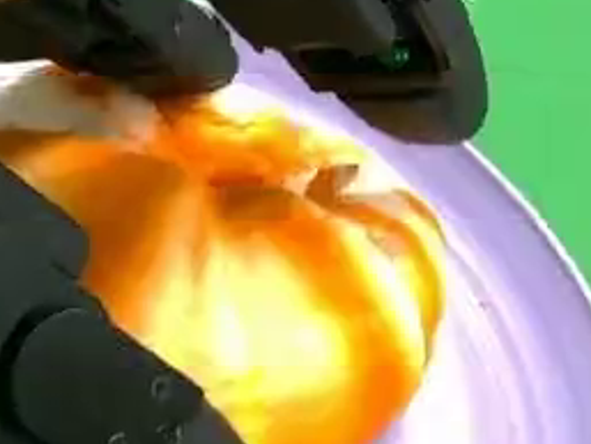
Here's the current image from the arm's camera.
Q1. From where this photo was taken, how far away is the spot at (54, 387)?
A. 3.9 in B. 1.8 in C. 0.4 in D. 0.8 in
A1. A

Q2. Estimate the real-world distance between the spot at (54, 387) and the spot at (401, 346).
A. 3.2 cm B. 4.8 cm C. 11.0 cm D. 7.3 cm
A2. D

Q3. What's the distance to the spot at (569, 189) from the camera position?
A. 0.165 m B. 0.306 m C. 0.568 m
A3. B

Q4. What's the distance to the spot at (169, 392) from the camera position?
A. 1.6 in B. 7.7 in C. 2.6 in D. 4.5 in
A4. D

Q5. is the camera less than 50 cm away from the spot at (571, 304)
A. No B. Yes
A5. B

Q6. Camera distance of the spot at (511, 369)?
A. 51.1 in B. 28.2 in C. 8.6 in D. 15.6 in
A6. C

